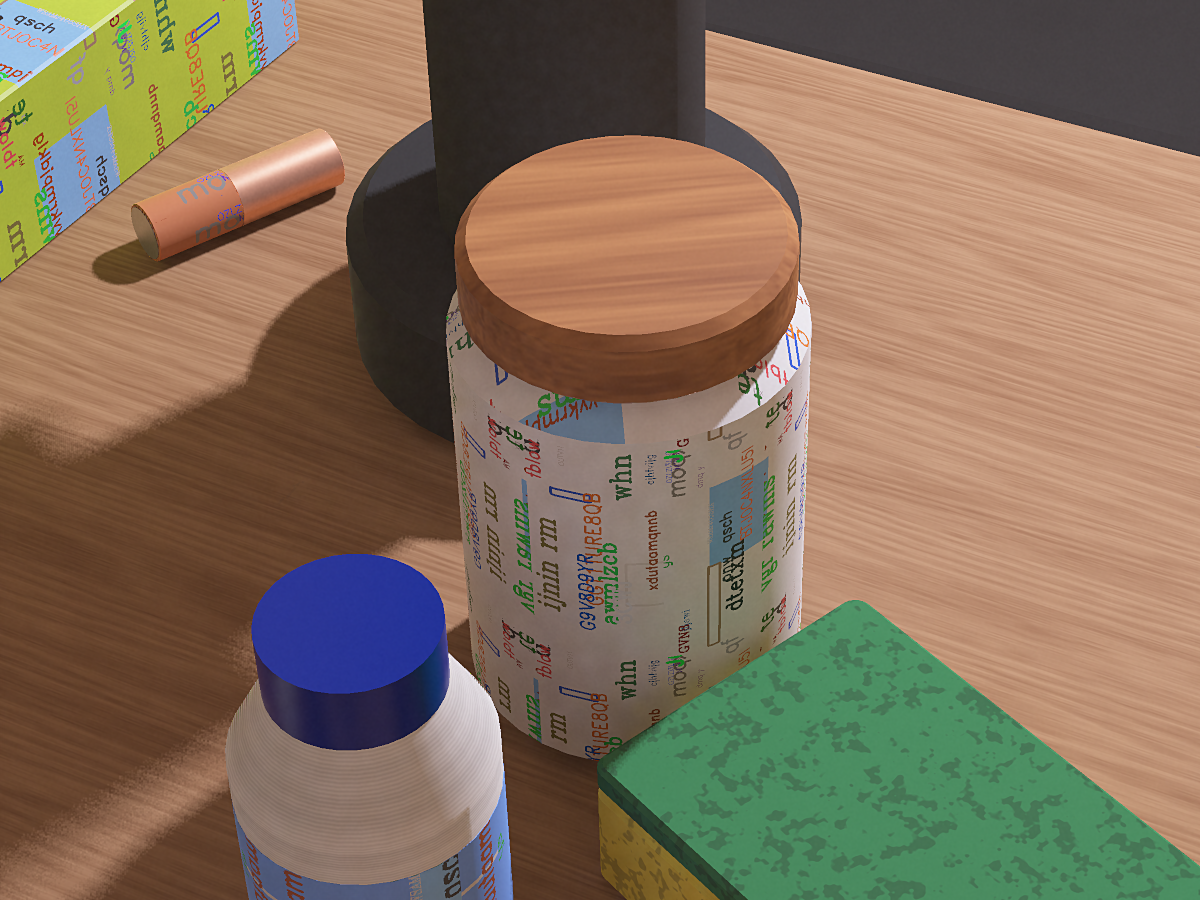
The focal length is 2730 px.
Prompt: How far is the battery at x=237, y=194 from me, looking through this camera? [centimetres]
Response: 63.4

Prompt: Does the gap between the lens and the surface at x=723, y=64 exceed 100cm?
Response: No

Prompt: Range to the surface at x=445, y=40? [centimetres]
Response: 54.2

